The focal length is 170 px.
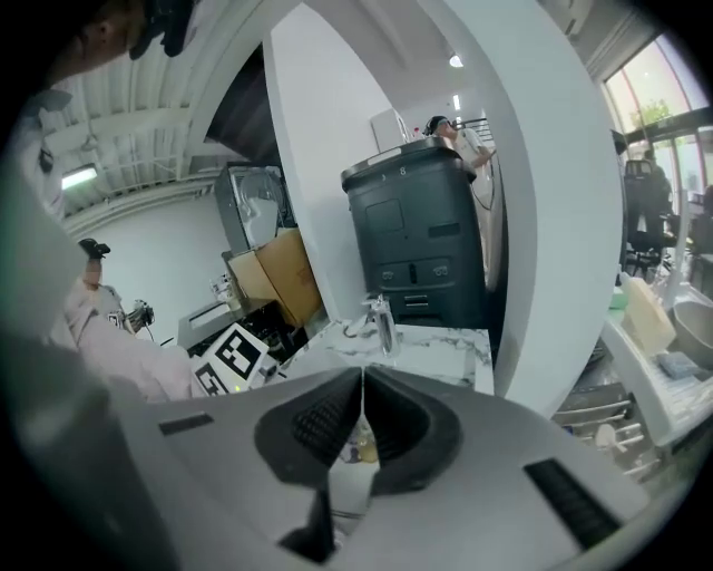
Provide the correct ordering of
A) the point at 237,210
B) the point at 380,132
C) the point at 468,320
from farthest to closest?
the point at 380,132, the point at 237,210, the point at 468,320

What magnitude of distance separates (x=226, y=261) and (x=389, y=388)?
324.6 cm

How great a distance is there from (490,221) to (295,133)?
1.15 metres

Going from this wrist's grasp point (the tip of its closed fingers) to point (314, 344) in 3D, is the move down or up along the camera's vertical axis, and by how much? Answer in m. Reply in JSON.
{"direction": "down", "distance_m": 0.114}

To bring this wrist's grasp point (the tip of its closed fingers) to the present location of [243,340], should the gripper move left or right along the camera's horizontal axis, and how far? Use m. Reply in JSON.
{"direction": "left", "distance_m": 0.144}

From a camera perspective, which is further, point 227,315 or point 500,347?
point 227,315

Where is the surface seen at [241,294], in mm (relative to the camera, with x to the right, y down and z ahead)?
(-811, 69, 983)

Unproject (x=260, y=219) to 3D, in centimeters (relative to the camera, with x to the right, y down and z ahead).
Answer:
(-90.0, -57.9, 129.4)

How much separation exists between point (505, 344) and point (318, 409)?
2.123ft

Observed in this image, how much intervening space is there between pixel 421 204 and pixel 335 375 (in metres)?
0.64

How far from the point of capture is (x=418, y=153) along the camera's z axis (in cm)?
46.4

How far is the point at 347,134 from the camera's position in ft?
3.12

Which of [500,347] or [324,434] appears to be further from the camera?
[500,347]

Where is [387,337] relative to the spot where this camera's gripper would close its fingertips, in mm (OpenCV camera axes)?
(66, 70, 273)

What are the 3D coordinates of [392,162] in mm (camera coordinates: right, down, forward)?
(109, -435, 514)

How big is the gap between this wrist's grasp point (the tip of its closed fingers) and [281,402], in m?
0.06

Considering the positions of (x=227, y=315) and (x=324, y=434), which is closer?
(x=324, y=434)

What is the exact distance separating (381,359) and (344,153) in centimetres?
118.3

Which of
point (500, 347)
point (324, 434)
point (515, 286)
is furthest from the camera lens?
point (500, 347)

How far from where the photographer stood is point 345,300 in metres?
0.94

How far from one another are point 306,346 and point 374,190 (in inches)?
24.28

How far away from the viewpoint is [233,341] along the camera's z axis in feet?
0.56

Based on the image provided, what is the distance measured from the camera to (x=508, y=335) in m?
0.42

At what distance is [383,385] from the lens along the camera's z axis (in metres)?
0.08

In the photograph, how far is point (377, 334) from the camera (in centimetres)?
46.4

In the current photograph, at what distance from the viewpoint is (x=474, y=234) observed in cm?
56.5

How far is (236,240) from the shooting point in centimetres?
131.9
